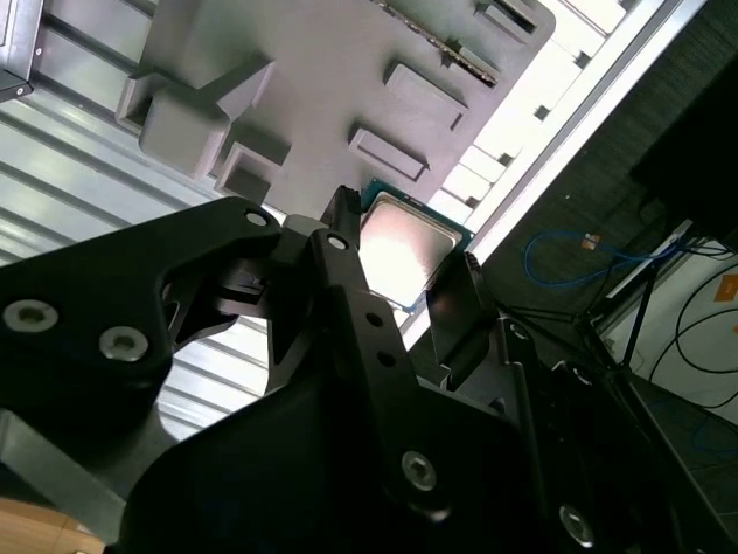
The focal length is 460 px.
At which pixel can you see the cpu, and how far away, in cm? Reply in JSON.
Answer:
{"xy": [402, 243], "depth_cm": 14.6}

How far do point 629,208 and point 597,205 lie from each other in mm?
93

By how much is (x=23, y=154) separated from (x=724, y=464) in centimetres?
247.1

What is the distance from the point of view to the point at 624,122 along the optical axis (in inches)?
45.40

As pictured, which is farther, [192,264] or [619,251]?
[619,251]

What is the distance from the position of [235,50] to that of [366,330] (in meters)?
0.274

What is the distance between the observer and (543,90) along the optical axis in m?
0.313

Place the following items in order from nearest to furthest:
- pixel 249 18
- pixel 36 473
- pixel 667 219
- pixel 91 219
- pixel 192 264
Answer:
pixel 36 473 → pixel 192 264 → pixel 249 18 → pixel 91 219 → pixel 667 219

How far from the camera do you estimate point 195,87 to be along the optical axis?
30.6 cm

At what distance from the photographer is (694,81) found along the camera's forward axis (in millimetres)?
1095

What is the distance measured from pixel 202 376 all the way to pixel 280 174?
233mm

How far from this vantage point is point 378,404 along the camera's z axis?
0.070 meters

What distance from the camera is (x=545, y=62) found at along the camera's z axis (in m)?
0.303

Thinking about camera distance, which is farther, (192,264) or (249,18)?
(249,18)

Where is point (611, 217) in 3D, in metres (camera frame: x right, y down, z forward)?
(0.686, -0.167, 1.297)

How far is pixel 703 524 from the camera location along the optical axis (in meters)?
0.086

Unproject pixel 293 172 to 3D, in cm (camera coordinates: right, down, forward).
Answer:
(-5.5, -7.6, 33.7)

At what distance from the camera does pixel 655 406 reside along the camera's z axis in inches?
65.33
